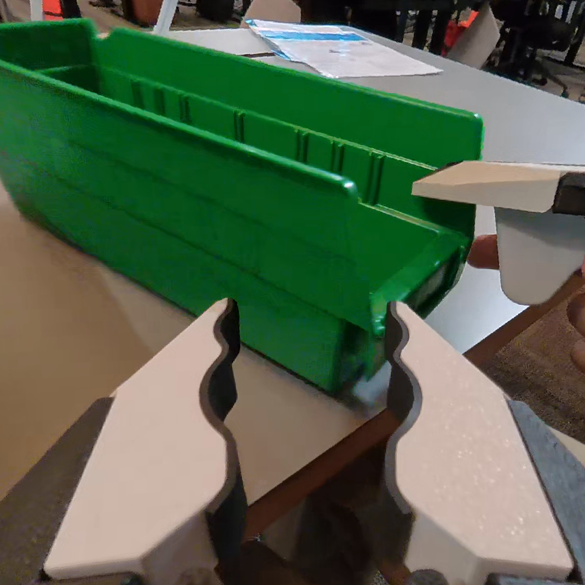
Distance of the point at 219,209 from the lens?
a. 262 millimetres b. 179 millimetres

b

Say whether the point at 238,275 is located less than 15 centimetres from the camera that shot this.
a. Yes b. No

b

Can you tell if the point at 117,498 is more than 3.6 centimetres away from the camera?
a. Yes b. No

a

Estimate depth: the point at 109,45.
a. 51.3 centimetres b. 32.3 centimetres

b

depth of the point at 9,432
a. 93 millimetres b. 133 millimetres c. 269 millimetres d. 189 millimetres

d

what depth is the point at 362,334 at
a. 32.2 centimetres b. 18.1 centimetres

b

